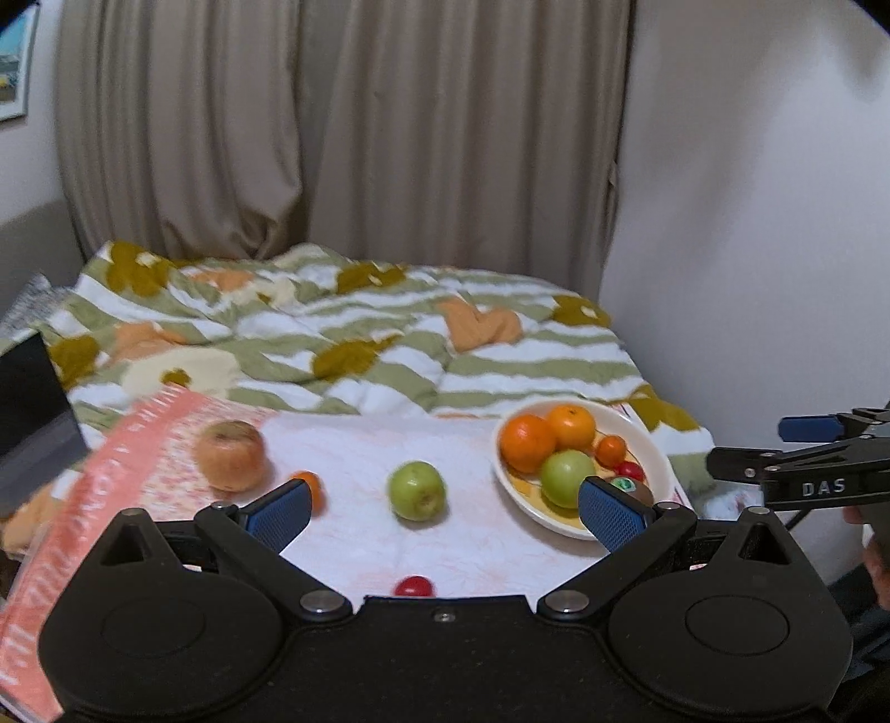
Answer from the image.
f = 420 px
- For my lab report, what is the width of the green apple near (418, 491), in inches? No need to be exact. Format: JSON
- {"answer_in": 2}
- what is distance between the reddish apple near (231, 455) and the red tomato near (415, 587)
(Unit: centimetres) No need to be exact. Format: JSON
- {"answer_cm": 20}
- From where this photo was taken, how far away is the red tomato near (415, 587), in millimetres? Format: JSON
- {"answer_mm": 283}
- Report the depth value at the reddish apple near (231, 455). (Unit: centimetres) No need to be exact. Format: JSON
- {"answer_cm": 33}
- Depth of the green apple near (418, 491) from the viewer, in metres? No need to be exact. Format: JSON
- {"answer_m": 0.34}
